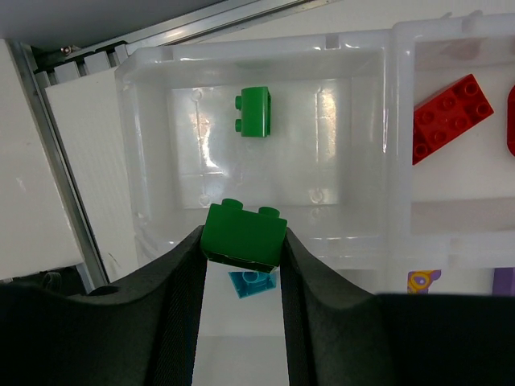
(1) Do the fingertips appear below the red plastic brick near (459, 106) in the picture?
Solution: Yes.
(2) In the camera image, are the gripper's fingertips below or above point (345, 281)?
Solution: Above.
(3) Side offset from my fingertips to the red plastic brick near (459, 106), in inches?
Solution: Right: 5.6 in.
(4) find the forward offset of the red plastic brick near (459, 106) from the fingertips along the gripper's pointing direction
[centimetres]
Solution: 10.1 cm.
